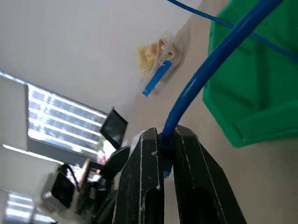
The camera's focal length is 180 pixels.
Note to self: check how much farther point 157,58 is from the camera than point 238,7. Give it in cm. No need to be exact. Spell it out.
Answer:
thirty centimetres
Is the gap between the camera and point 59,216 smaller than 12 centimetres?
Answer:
no
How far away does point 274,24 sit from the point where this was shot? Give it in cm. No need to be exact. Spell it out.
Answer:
twenty-two centimetres
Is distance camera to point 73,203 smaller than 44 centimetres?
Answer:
yes
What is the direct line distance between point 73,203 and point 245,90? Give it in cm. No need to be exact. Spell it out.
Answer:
twenty-six centimetres
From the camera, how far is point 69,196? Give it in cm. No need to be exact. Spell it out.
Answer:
twenty-four centimetres
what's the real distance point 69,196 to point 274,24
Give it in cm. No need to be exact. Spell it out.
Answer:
thirty-four centimetres
